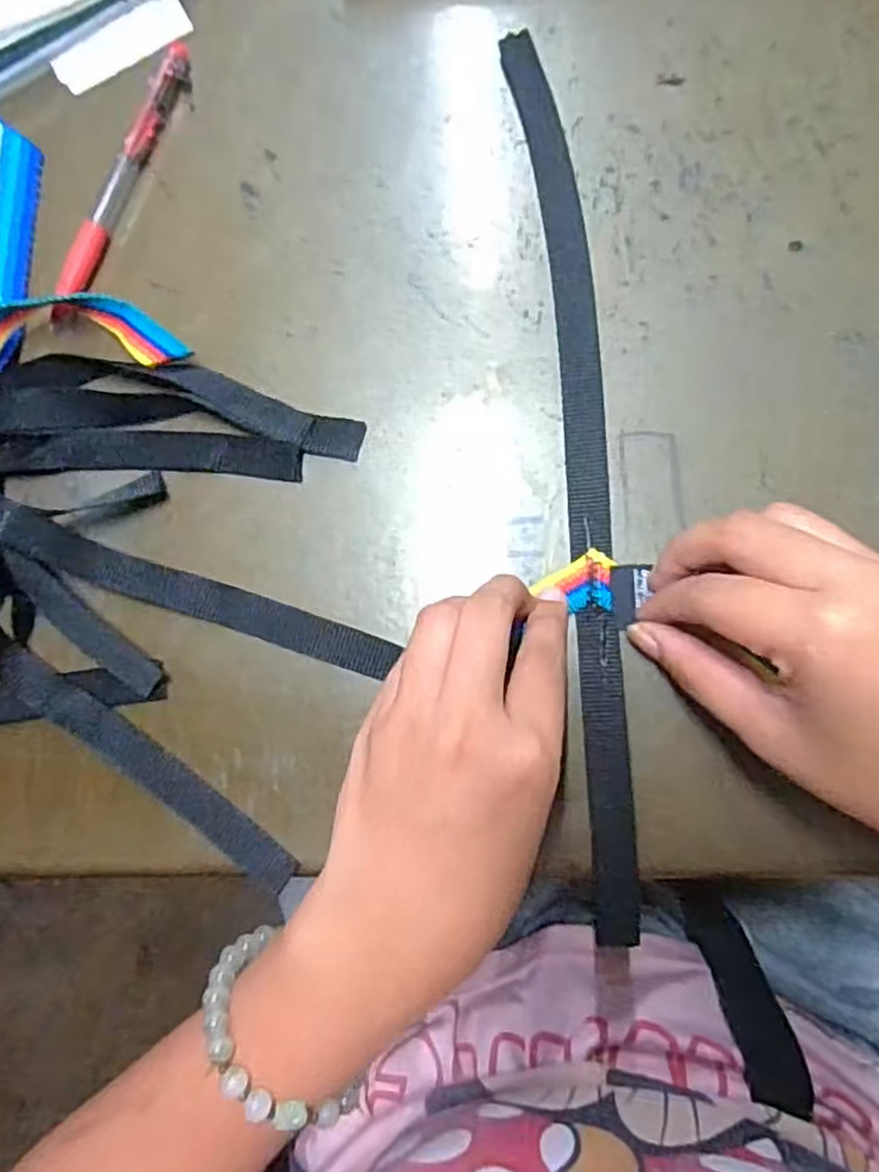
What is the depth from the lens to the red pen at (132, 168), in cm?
31.7
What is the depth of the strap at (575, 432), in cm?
28.9
